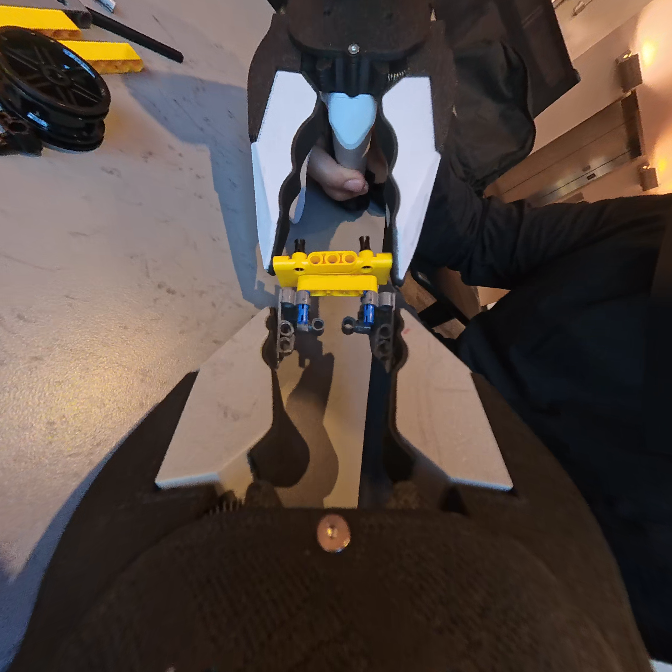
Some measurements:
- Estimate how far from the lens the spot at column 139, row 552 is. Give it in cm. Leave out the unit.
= 5
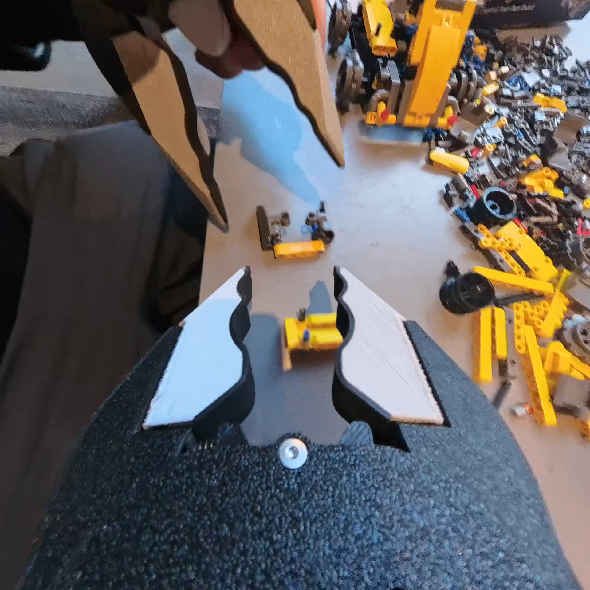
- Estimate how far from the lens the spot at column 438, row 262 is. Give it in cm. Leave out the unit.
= 21
